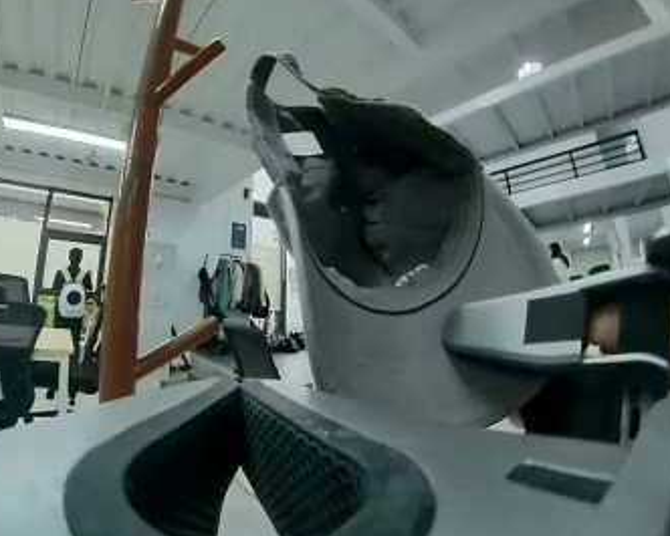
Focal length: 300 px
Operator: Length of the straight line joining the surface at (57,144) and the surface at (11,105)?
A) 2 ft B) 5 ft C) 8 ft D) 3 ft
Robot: D)
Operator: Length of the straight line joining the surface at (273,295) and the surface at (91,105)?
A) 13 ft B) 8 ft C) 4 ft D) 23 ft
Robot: A)
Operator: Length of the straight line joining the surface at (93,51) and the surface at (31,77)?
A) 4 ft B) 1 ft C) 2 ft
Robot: C)
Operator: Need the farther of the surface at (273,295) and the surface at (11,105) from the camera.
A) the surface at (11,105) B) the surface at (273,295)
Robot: B)
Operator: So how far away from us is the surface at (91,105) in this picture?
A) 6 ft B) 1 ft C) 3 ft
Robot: A)
